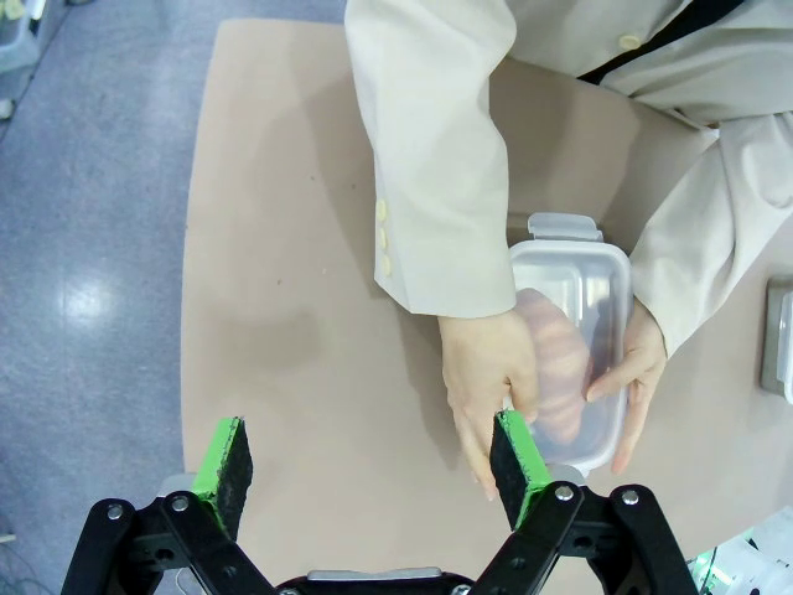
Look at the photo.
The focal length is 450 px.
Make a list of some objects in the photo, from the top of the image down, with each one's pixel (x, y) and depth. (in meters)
gray plastic container: [566, 259]; 0.382 m
croissant: [563, 360]; 0.364 m
gray plastic container: [777, 365]; 0.456 m

